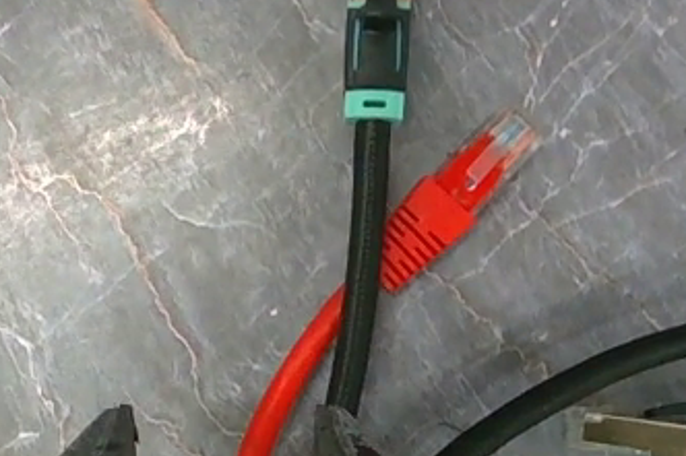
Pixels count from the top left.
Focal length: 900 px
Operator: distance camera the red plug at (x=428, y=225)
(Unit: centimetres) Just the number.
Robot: 17.7
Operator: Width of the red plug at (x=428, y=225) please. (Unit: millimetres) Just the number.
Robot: 13
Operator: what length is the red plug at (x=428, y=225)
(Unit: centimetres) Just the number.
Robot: 4.2
